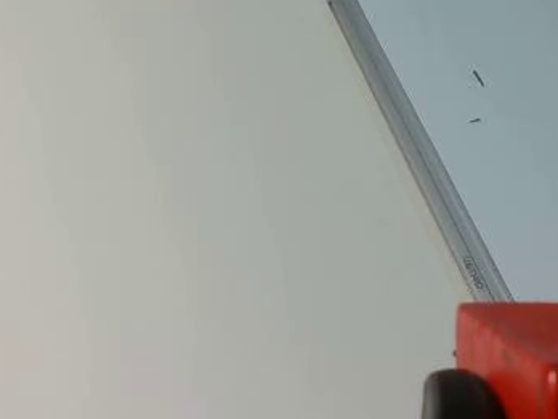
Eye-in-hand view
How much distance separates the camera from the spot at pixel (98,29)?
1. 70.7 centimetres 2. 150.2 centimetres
1. 70.7 centimetres
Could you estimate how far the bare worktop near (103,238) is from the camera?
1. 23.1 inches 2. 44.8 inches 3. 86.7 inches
1. 23.1 inches
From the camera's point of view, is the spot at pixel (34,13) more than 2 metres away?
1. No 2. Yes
1. No
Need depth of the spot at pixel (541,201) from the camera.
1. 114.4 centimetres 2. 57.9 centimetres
2. 57.9 centimetres
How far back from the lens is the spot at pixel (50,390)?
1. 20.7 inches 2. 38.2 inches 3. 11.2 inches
1. 20.7 inches
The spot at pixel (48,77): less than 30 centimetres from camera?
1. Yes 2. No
2. No
